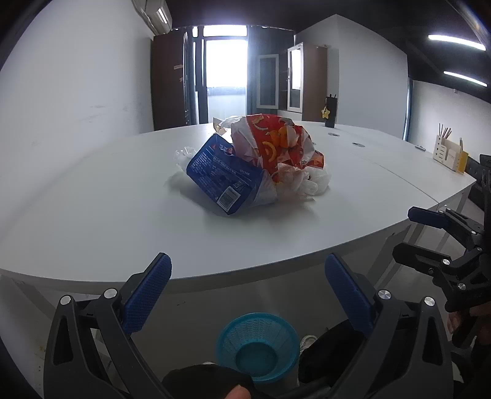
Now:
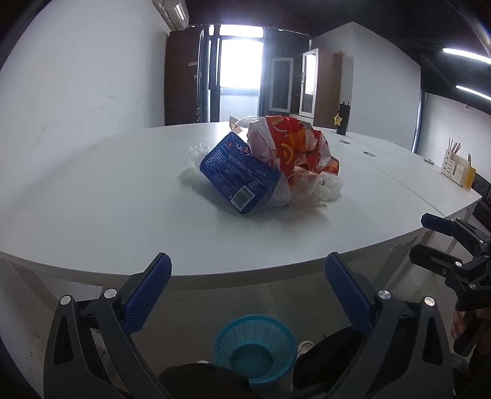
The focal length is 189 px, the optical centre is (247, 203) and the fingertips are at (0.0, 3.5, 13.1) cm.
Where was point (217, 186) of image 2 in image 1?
[204, 188]
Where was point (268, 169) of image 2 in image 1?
[251, 168]
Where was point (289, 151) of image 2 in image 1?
[271, 148]
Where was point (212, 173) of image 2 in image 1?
[198, 176]
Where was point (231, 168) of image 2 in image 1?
[216, 170]
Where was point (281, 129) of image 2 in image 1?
[262, 128]
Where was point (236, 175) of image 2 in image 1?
[221, 176]
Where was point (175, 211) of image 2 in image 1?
[164, 216]
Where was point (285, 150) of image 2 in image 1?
[267, 148]
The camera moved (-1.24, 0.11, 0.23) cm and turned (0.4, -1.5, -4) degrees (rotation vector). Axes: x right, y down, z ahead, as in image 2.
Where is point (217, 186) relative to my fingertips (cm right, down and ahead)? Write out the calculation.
Match in image 1: (204, 188)
Lens distortion: small
Without the rotation = (204, 188) rotated by (-0.4, 1.5, 4) degrees = (210, 187)
Disparity in x = 210 - 217 = -7 px, too small to triangulate
Estimated depth: about 29.5 cm
Right of the camera = (x - centre x) * depth / focal length = (217 - 247) * 29.5 / 189 = -4.7 cm
Down from the camera = (y - centre y) * depth / focal length = (186 - 203) * 29.5 / 189 = -2.7 cm
From the fingertips = (right, down, depth) - fingertips = (-4.7, -2.7, 29.5) - (0.0, 3.5, 13.1) = (-4.7, -6.2, 16.4) cm
Would closing now pinch that exact spot? no
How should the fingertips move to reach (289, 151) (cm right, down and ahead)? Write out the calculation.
Match in image 1: (271, 148)
Lens distortion: small
Without the rotation = (271, 148) rotated by (-0.4, 1.5, 4) degrees = (280, 151)
Disparity in x = 280 - 289 = -9 px, too small to triangulate
Estimated depth: about 24.4 cm
Right of the camera: about 5.6 cm
Down from the camera: about -7.1 cm
From the fingertips = (right, down, depth) - fingertips = (5.6, -7.1, 24.4) - (0.0, 3.5, 13.1) = (5.6, -10.6, 11.3) cm
Would closing now pinch that exact spot? no
